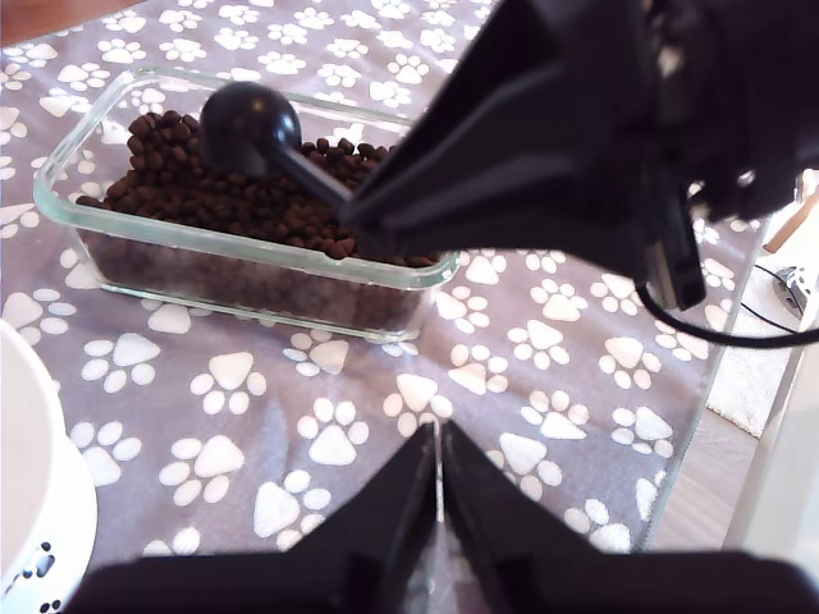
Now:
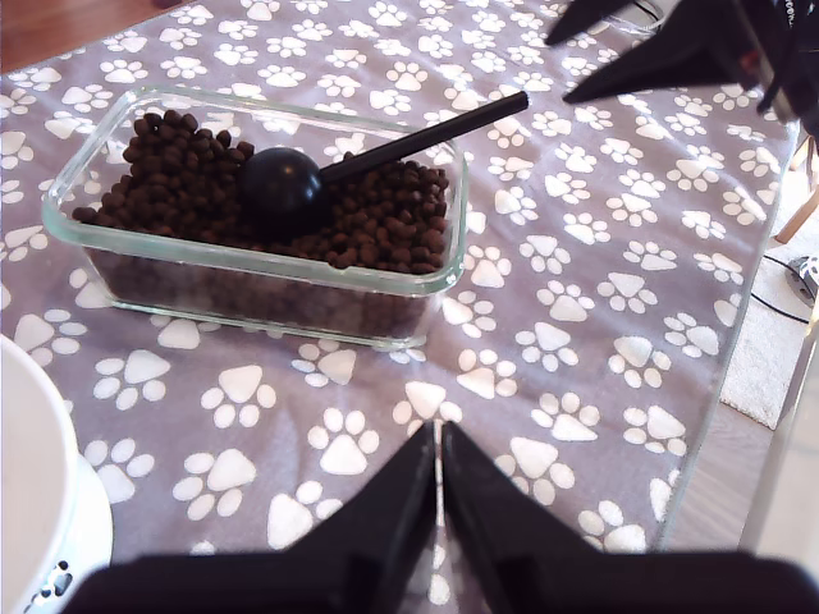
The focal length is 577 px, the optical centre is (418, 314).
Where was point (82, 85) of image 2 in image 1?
[78, 63]
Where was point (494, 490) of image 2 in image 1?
on the gripper
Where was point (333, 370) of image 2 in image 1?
[324, 360]
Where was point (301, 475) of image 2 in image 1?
[289, 463]
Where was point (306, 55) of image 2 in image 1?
[307, 43]
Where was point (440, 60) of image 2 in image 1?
[442, 55]
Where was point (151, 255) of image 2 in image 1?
[144, 238]
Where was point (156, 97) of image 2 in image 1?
[154, 79]
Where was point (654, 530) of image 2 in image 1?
[639, 529]
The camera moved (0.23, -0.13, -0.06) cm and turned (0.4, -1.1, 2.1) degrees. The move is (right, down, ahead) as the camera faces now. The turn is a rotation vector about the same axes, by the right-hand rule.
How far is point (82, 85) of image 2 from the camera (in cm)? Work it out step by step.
Same point in image 1: (78, 63)
Lens distortion: small
Corrected for the turn = (78, 63) rotated by (-0.4, 1.1, -2.1) degrees = (85, 83)
Disparity in x = 85 - 82 = 3 px, too small to triangulate
Depth: about 40.7 cm
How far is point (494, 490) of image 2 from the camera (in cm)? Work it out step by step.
Same point in image 1: it moves with the camera, so can't triangulate
Depth: about 9.7 cm
